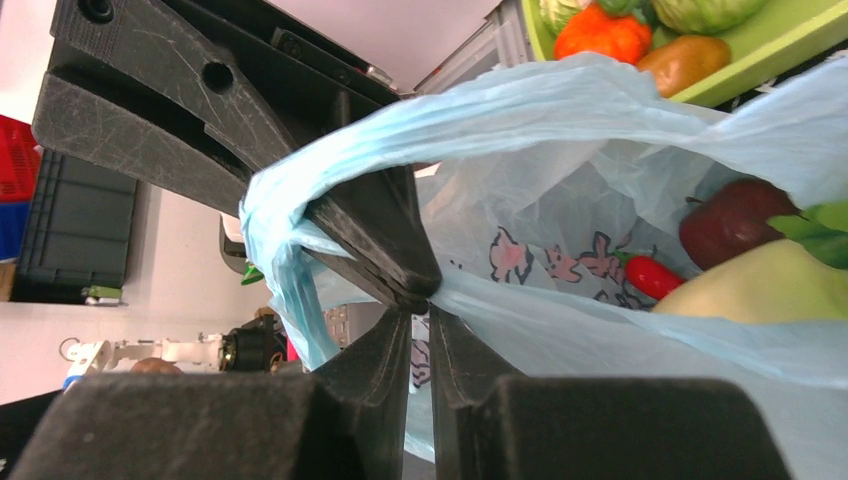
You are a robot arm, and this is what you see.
To turn away from the brown fruit at <725, 229>, should the wrist camera pan right or left?
Answer: left
To push the brown fruit at <725, 229> off the nearer of the photo's left and right edges, which side of it do I poke, right or left?
Answer: left
If you swept your gaze across the photo from one side edge to the other, which edge, right or left, should you start from to reach the pale vegetable at <772, 285> as early as possible?
Answer: right
